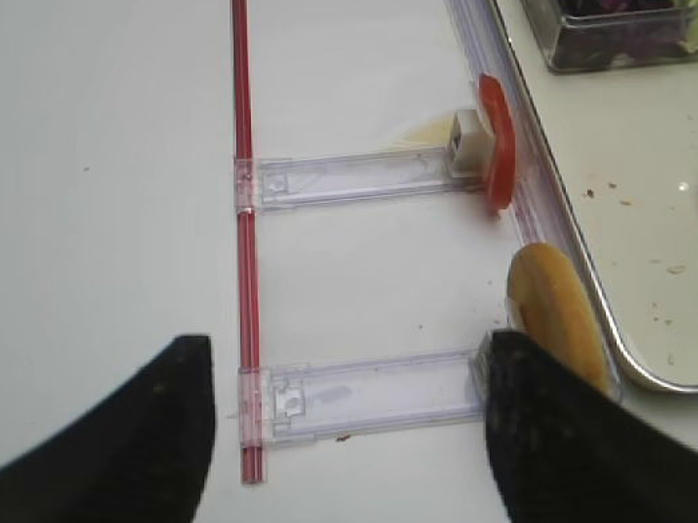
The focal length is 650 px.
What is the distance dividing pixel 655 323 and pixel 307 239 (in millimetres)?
197

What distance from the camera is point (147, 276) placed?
0.375m

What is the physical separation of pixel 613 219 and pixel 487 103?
0.103m

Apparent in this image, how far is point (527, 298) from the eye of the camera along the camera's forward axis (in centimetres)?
29.5

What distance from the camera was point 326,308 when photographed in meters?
0.363

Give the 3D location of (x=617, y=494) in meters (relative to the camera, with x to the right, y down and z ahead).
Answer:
(0.028, 0.024, 0.071)

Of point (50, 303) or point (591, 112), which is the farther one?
point (591, 112)

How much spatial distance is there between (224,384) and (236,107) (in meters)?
0.195

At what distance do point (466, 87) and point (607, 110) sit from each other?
0.308 feet

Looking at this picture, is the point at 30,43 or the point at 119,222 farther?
the point at 30,43

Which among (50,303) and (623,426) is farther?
(50,303)

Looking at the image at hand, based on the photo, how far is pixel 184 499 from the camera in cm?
10.5

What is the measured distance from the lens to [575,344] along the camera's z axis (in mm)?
253

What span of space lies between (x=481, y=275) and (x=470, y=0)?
0.784 feet

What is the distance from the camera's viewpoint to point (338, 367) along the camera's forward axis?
0.346 meters

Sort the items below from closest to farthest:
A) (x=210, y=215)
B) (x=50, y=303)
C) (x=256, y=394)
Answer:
(x=256, y=394) < (x=50, y=303) < (x=210, y=215)

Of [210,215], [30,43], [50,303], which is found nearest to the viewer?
[50,303]

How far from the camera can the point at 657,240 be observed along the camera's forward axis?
1.248 ft

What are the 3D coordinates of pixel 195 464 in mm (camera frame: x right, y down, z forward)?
(-25, 34, 110)

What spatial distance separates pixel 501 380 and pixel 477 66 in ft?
1.261

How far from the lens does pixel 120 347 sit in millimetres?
353

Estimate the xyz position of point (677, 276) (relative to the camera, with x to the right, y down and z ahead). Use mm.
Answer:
(183, 8, 369)

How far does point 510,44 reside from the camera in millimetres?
440
